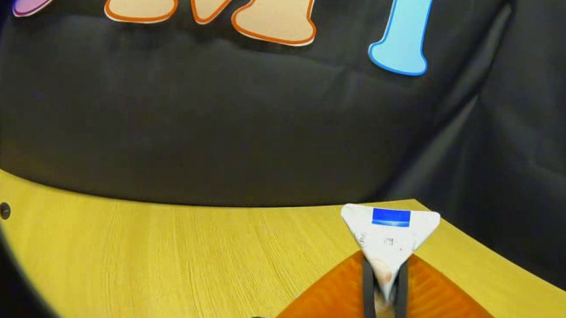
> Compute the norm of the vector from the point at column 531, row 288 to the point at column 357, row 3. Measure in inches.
Just about 28.4 in.
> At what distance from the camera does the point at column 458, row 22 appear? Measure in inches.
19.0 in, roughly.
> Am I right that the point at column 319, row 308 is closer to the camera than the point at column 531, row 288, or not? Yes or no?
Yes
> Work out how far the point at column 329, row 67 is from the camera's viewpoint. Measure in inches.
Approximately 18.3 in.
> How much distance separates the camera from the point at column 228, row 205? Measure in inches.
I'd say 21.6 in.
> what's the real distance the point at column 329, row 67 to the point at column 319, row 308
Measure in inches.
Best guess: 17.9 in.
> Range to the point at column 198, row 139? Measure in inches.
About 18.2 in.
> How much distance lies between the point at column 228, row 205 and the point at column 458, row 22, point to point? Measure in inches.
It comes to 27.3 in.
